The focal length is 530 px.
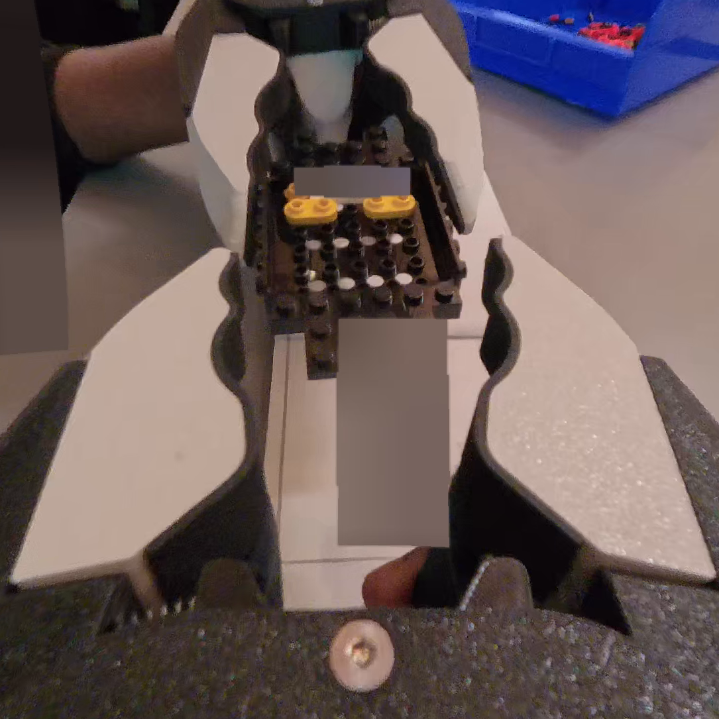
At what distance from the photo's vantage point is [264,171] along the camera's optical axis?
0.169 meters

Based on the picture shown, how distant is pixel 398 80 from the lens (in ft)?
0.561

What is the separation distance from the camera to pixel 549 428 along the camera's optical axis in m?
0.078

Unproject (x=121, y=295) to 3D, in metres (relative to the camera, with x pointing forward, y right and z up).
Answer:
(0.266, -0.118, 0.034)

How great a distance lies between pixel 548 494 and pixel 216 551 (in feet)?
0.143

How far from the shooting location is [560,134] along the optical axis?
1.249 feet

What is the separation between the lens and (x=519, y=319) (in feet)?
0.319

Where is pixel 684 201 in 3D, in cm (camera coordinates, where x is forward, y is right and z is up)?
(33.3, 21.3, 10.6)

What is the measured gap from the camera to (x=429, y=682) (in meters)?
0.052

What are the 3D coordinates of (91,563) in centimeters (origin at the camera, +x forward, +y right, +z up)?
(6.6, -3.0, -2.2)

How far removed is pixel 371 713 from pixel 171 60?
305mm

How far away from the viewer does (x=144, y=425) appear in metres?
0.080

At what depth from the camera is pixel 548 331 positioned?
0.095m

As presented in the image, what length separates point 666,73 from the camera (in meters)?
0.385
